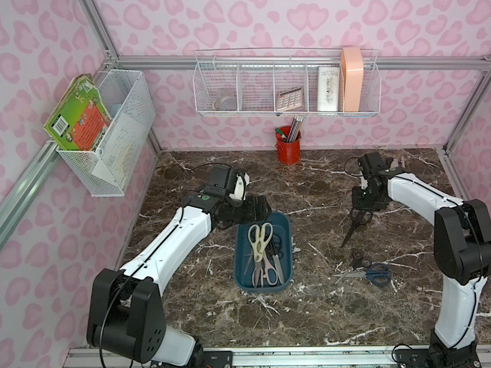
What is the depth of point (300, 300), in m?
0.859
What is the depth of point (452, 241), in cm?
53.0
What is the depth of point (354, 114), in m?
0.956
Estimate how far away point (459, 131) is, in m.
1.171
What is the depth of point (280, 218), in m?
0.957
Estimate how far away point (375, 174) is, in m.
0.763
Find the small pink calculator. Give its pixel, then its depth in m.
(289, 100), 0.961 m
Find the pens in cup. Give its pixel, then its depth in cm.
(296, 127), 113.9 cm
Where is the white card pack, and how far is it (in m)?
(328, 78), 0.934 m
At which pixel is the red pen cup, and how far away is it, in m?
(287, 153), 1.174 m
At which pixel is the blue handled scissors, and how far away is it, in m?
(361, 267), 0.916 m
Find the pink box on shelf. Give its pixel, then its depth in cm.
(352, 65), 82.6 cm
